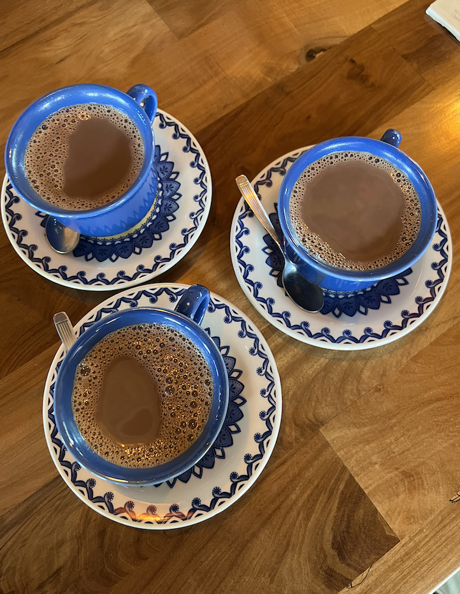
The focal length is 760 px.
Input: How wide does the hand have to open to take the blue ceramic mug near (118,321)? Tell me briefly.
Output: 97 mm
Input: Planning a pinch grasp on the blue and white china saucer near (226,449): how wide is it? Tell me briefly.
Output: I'd say 143 mm.
